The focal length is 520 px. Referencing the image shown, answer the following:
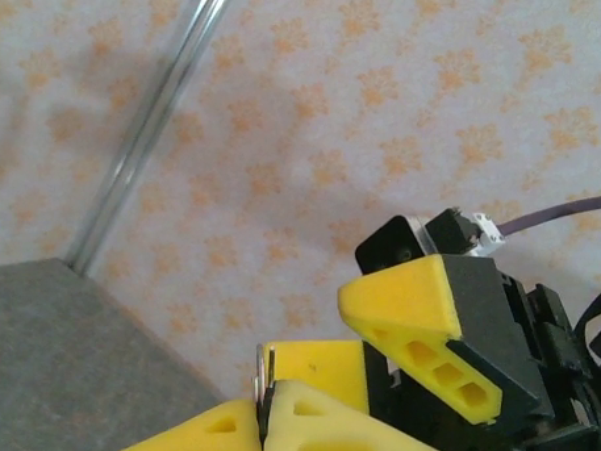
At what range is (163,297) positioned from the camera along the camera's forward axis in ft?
2.578

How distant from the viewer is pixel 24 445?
46.9 cm

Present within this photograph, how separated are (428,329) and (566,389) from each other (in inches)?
2.81

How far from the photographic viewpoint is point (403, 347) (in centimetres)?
17.5

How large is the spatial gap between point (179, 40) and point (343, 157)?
0.287 meters

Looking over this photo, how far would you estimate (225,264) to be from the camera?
0.747 m

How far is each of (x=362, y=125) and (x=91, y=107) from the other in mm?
357

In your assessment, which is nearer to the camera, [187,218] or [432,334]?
[432,334]

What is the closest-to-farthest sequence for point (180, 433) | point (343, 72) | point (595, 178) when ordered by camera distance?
point (180, 433), point (595, 178), point (343, 72)

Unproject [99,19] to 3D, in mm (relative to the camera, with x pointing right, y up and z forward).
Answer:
(-237, 244, 589)

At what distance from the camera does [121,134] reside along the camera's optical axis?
2.458 feet

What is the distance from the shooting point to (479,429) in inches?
8.13

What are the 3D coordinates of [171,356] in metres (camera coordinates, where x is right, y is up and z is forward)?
(-0.185, -0.189, 0.731)

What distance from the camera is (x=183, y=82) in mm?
742

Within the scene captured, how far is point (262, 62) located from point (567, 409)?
2.014ft

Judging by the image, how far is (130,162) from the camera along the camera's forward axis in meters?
0.764

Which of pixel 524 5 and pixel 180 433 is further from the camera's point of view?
pixel 524 5

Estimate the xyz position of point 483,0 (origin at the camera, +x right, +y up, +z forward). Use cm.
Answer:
(21.3, 26.3, 61.9)

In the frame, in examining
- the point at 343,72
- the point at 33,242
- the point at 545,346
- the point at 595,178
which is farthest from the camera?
the point at 33,242

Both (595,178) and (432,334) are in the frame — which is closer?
(432,334)

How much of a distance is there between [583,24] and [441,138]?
0.619 ft

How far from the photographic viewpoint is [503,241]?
280 mm

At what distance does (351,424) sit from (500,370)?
0.347ft
